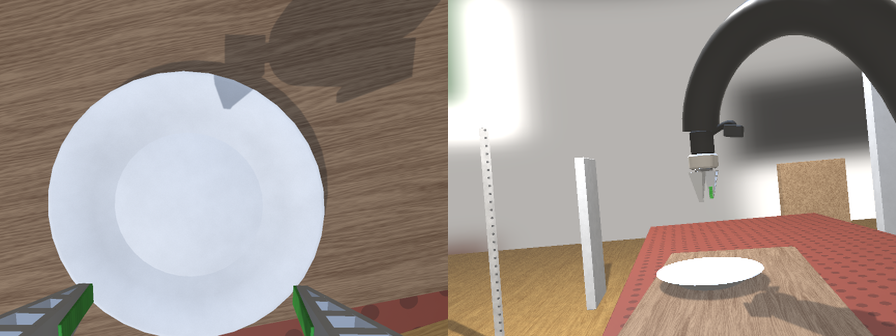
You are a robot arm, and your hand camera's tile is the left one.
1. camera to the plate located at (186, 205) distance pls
30.6 centimeters.
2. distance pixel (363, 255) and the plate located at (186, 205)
17.3 centimeters.
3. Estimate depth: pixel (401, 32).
28.8 centimeters.
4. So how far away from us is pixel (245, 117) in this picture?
28.4 centimeters.
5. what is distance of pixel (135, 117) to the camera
28.4 centimeters.
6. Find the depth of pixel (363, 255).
31.9 centimeters.
